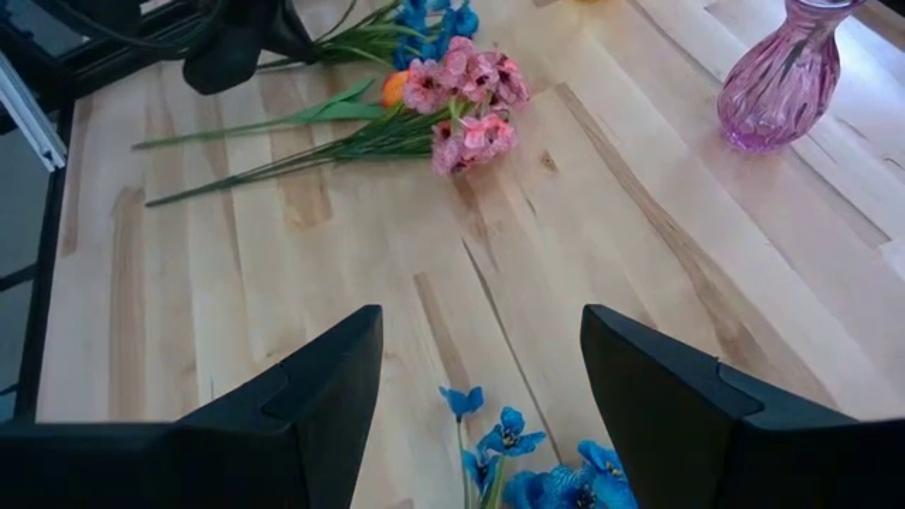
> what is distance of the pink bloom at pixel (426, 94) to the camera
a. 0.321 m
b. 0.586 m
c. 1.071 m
a
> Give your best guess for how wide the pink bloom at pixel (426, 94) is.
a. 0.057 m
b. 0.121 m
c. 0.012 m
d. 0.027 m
d
